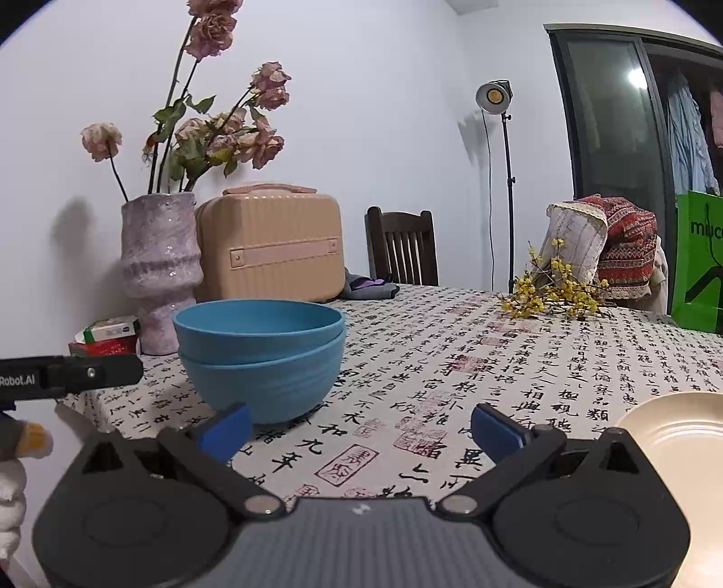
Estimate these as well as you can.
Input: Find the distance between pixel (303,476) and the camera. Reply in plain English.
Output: Pixel (303,476) appears at a camera distance of 21.7 centimetres.
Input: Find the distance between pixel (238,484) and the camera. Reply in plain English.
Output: Pixel (238,484) appears at a camera distance of 6.1 centimetres.
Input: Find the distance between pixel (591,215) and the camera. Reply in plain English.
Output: Pixel (591,215) appears at a camera distance of 94.4 centimetres.
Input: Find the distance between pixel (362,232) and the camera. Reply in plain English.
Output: Pixel (362,232) appears at a camera distance of 110.6 centimetres.
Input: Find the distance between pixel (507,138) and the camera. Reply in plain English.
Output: Pixel (507,138) appears at a camera distance of 161.6 centimetres.
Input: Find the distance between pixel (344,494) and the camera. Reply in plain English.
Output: Pixel (344,494) appears at a camera distance of 19.9 centimetres.
